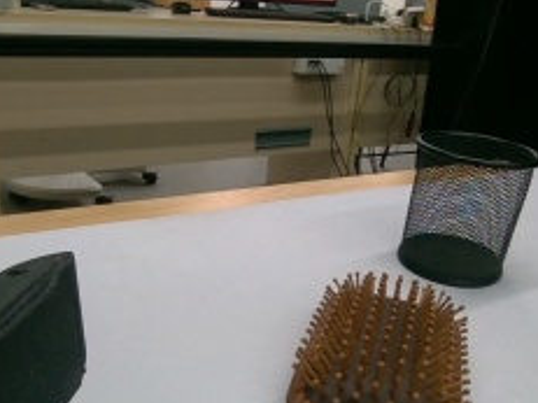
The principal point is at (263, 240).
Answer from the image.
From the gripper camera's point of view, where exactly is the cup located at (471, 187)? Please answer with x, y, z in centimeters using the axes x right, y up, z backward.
(14.3, 3.6, -34.8)

